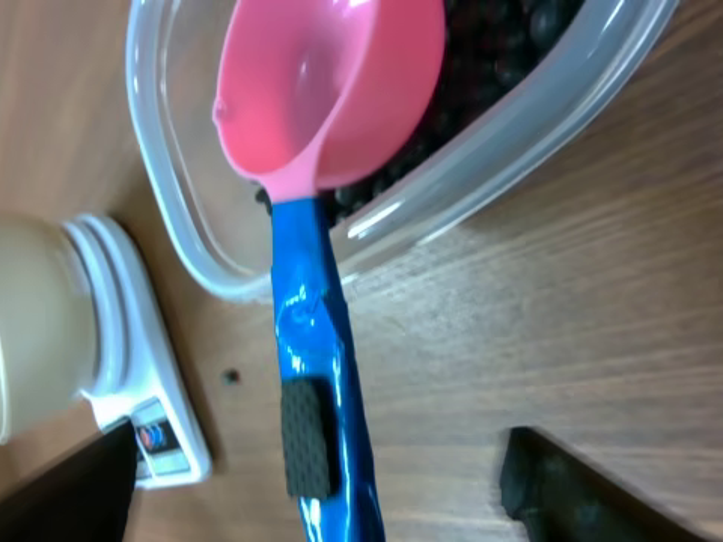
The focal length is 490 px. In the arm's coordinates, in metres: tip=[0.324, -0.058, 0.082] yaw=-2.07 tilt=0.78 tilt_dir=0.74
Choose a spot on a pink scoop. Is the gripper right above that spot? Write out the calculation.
Pink scoop: at (330, 60)
Spot straight below the gripper: (332, 446)
Error right in the picture ~ -0.048 m
Error up in the picture ~ 0.086 m
Picture right, in the arm's axes = (cos(yaw), sin(yaw)) = (cos(-2.07), sin(-2.07)) = (-0.479, -0.878)
Picture up, in the arm's axes = (-sin(yaw), cos(yaw)) = (0.878, -0.479)
Move = error right * picture right + error up * picture up = -0.048 * (-0.479, -0.878) + 0.086 * (0.878, -0.479) = (0.098, 0.001) m
New position = tip + move = (0.324, -0.058) + (0.098, 0.001) = (0.422, -0.057) m
Distance to move = sqrt(0.098**2 + 0.001**2) = 0.098 m
Lined up (within 0.02 m)? 0.098 >= 0.02, so no
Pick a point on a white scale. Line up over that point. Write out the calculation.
White scale: at (137, 392)
Spot straight below the gripper: (332, 446)
Error right in the picture ~ -0.263 m
Error up in the picture ~ -0.104 m (measured in the arm's xy plane; from this camera angle, the point appears above the landing spot)
Picture right, in the arm's axes = (cos(yaw), sin(yaw)) = (cos(-2.07), sin(-2.07)) = (-0.479, -0.878)
Picture up, in the arm's axes = (-sin(yaw), cos(yaw)) = (0.878, -0.479)
Move = error right * picture right + error up * picture up = -0.263 * (-0.479, -0.878) + (-0.104) * (0.878, -0.479) = (0.035, 0.281) m
New position = tip + move = (0.324, -0.058) + (0.035, 0.281) = (0.359, 0.223) m
Distance to move = sqrt(0.035**2 + 0.281**2) = 0.283 m
Already lined up (within 0.02 m)? 0.283 >= 0.02, so no
